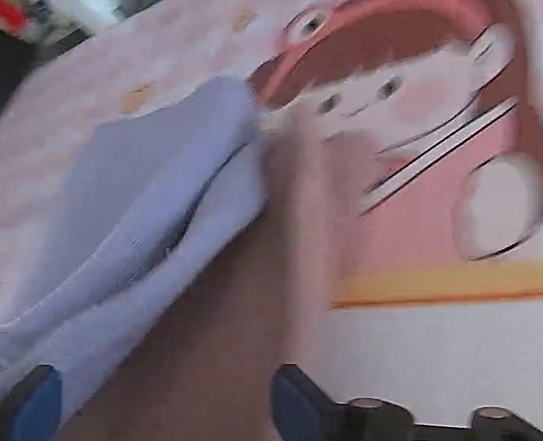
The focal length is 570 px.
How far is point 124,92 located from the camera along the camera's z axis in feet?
1.64

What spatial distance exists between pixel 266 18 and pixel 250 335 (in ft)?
0.84

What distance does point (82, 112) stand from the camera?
1.760ft

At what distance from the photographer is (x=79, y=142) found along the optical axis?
49.9 centimetres

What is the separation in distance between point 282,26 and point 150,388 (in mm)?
259

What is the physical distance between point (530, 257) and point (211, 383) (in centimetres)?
14.4

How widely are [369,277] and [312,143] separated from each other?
90 mm

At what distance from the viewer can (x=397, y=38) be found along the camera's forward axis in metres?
0.31

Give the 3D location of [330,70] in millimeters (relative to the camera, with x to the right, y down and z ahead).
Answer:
(36, -87, 334)

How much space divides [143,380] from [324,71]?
0.660 feet

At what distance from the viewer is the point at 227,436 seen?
0.22 metres

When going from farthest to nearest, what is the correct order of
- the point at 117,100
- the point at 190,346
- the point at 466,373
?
the point at 117,100 → the point at 190,346 → the point at 466,373

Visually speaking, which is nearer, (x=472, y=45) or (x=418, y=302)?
(x=418, y=302)

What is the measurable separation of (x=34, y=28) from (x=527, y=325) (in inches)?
32.57

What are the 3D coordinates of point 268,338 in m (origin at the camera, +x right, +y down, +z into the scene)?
(-0.001, 0.051, 0.248)

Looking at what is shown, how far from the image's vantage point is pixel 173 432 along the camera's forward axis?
0.24m

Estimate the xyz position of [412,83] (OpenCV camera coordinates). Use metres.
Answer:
(0.073, -0.069, 0.286)

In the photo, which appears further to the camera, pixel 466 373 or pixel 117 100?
pixel 117 100

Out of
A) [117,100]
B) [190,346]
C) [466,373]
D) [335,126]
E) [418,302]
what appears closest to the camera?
[466,373]

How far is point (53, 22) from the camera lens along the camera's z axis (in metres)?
0.78

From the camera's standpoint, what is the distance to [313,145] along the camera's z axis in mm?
300

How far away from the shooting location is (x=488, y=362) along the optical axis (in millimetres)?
189
